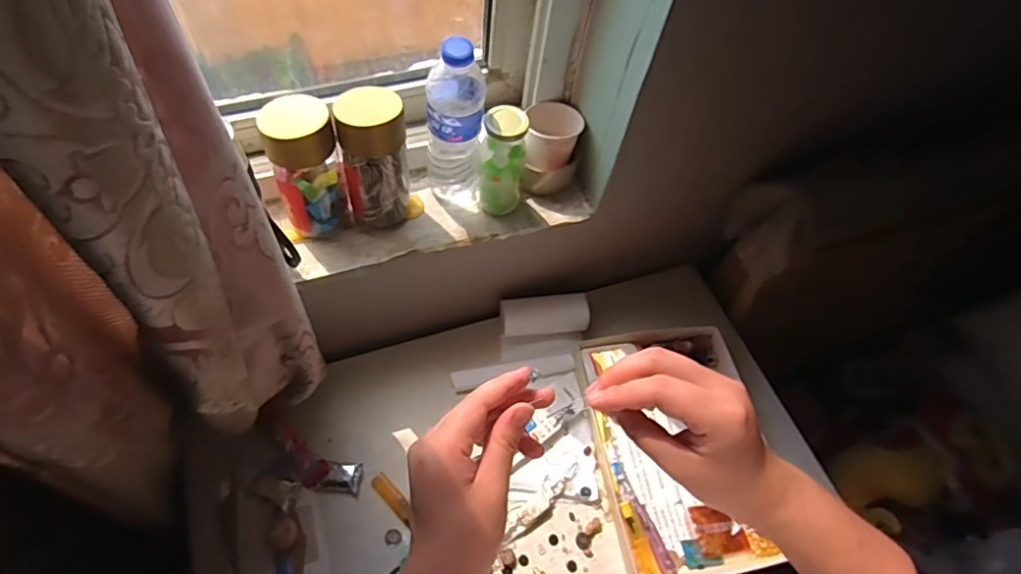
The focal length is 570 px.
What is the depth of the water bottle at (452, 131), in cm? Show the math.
Opposite edges: (455, 35), (455, 203)
Actual size ≈ 18.9 cm
Apparent size = 203 - 35 = 168 px
Depth = focal length * actual size / apparent size = 570 * 18.9 / 168 = 64.1 cm
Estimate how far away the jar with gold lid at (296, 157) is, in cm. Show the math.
Opposite edges: (284, 95), (331, 236)
Actual size ≈ 16.7 cm
Apparent size = sqrt((331 - 284)^2 + (236 - 95)^2) = 149 px
Depth = focal length * actual size / apparent size = 570 * 16.7 / 149 = 63.9 cm
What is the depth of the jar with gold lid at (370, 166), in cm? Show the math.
Opposite edges: (362, 86), (389, 228)
Actual size ≈ 16.4 cm
Apparent size = sqrt((389 - 362)^2 + (228 - 86)^2) = 145 px
Depth = focal length * actual size / apparent size = 570 * 16.4 / 145 = 64.5 cm
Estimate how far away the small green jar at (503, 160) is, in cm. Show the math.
Opposite edges: (507, 104), (498, 217)
Actual size ≈ 13.3 cm
Apparent size = sqrt((507 - 498)^2 + (217 - 104)^2) = 113 px
Depth = focal length * actual size / apparent size = 570 * 13.3 / 113 = 67.1 cm
